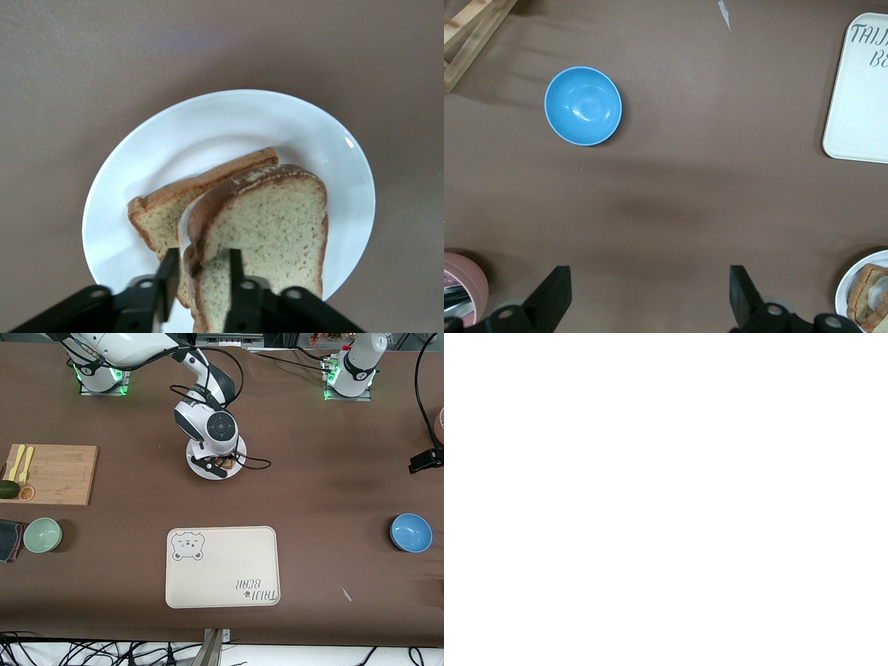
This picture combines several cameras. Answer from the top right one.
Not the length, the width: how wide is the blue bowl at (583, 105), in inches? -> The blue bowl at (583, 105): about 5.3 inches.
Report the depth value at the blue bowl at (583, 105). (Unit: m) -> 0.502 metres, roughly.
